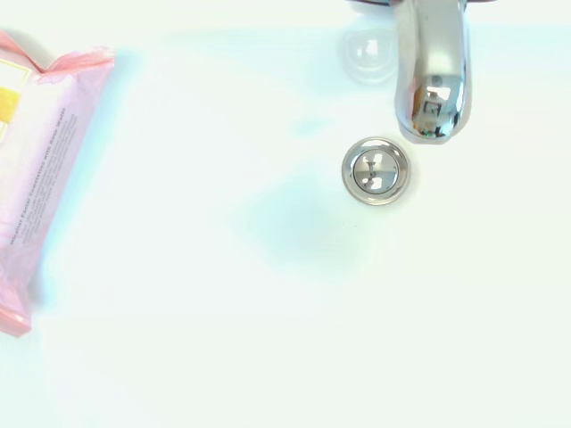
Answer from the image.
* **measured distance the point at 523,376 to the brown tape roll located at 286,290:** not visible
* **the point at 73,45 distance from viewpoint:** 16 in
* **measured depth of the drain:** 15 in
* **distance from camera to the point at 126,294:** 16 in
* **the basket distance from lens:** basket not found
